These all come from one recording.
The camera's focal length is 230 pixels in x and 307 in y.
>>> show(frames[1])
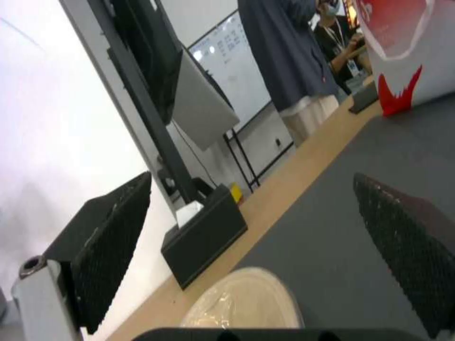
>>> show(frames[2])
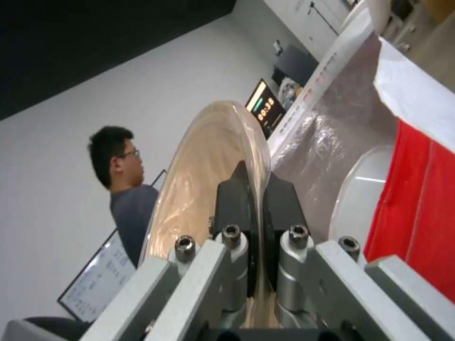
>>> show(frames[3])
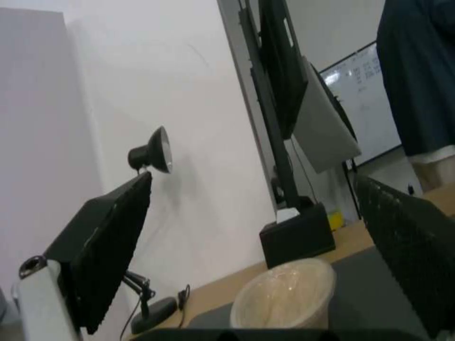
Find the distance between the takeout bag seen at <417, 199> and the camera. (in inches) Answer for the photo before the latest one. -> 5.3
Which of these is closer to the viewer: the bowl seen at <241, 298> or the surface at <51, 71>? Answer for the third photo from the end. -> bowl seen at <241, 298>
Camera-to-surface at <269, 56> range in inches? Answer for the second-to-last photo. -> 208.6
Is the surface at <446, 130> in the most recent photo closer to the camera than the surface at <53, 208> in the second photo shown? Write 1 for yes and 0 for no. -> 1
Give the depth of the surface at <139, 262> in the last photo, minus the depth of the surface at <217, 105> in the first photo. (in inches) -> -27.9
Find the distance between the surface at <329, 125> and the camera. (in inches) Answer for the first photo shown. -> 30.3
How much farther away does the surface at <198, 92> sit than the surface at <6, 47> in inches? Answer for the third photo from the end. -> 42.2
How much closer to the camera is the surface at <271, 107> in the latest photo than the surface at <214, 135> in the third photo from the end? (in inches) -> 37.8
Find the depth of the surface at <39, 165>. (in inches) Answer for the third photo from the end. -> 24.6
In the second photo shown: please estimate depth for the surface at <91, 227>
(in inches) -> 94.2
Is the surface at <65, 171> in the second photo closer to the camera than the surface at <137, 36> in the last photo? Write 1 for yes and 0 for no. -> 0
